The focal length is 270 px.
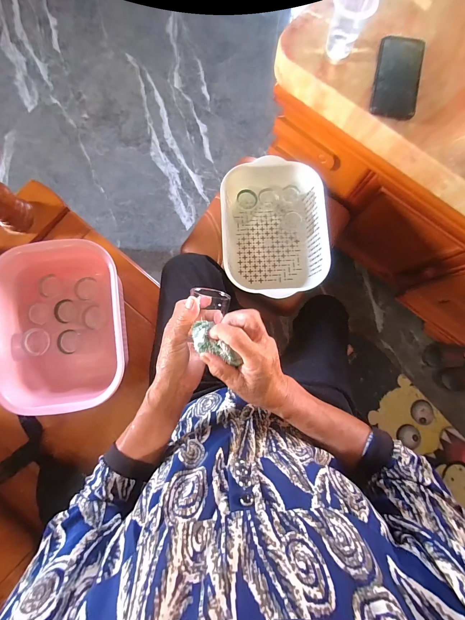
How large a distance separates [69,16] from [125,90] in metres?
0.461

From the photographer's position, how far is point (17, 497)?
557mm

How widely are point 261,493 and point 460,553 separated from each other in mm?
148

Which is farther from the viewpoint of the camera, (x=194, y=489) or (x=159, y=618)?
(x=194, y=489)

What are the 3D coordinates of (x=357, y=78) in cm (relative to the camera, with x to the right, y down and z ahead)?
(22.3, -41.4, 48.9)

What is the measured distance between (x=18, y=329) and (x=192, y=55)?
132.4cm

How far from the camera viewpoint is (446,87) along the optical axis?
0.479 m

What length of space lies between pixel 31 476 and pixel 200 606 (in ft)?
1.967

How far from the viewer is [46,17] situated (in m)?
1.160

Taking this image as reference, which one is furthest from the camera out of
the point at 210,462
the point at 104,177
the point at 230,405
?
the point at 104,177

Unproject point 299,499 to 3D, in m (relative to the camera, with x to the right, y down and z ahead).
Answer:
(0.058, 0.164, 0.236)

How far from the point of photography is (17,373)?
1.712 feet

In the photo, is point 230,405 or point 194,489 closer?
point 194,489

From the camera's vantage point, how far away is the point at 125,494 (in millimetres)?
325

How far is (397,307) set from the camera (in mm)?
946

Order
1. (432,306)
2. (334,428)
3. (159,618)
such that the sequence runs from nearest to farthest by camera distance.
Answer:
(159,618), (334,428), (432,306)

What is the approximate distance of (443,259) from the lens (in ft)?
2.246

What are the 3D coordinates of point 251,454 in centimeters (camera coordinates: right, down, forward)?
(2.1, 16.1, 30.5)

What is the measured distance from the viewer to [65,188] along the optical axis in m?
1.053

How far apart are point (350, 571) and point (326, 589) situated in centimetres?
2.5

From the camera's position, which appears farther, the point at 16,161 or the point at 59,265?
the point at 16,161

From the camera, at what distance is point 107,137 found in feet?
3.518

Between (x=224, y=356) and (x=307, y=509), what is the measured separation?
15.4 centimetres
